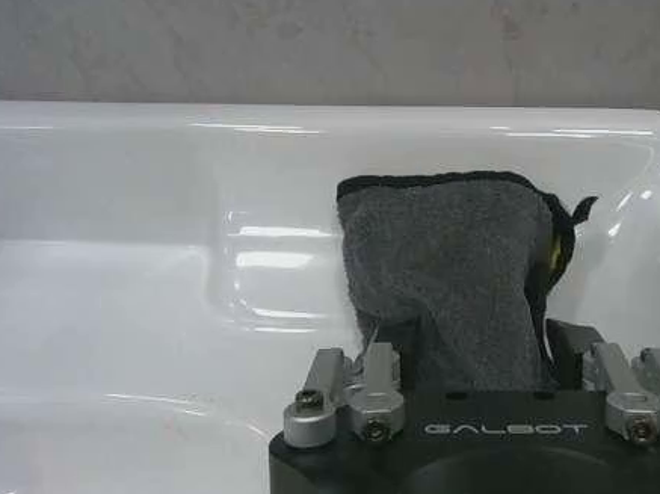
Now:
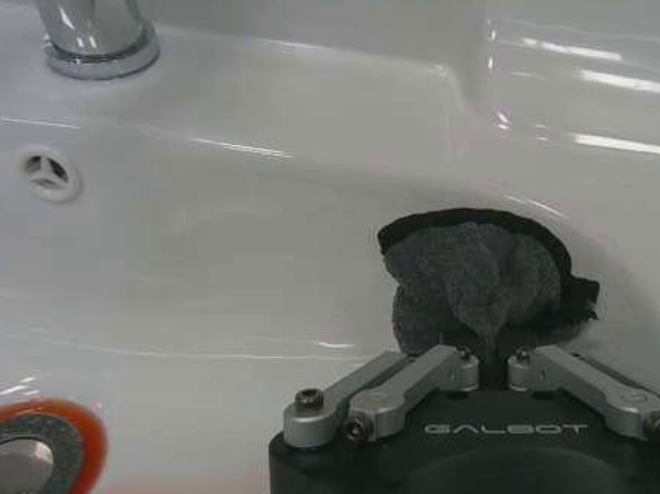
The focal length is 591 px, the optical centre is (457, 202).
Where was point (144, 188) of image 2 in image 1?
out of view
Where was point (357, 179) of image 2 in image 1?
[51, 412]
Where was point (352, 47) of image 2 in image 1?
[98, 241]
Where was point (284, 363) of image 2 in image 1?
out of view
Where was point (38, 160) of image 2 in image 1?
out of view
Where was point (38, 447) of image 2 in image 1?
out of view
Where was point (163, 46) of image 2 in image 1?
out of view
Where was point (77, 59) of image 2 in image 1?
out of view
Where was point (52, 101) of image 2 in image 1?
out of view
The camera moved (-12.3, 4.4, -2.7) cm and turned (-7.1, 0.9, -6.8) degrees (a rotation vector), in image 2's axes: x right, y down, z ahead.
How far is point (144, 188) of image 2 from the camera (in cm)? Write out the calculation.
Same point in image 1: out of view, so can't triangulate
Estimated depth ~ 26.7 cm
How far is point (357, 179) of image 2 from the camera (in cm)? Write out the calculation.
Same point in image 1: (51, 412)
Lens distortion: too large to triangulate
Estimated depth ~ 25.5 cm
